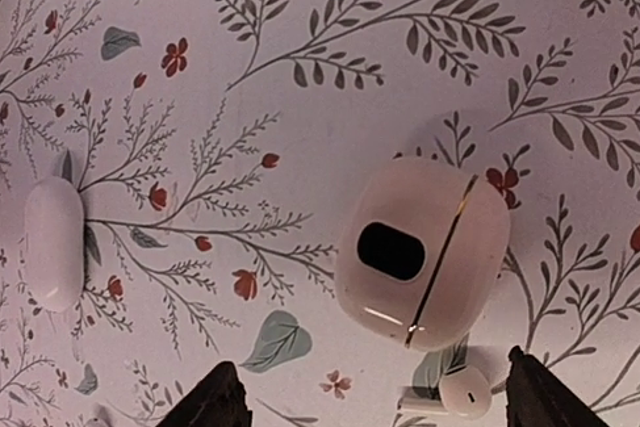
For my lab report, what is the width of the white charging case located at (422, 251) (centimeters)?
Probably around 4.3 centimeters.
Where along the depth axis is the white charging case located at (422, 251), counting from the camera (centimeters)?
The white charging case located at (422, 251) sits about 11.4 centimeters away.
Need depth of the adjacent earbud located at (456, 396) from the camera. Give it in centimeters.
Maybe 11.8 centimeters.
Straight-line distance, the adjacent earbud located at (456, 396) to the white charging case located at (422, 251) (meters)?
It's about 0.049 meters.
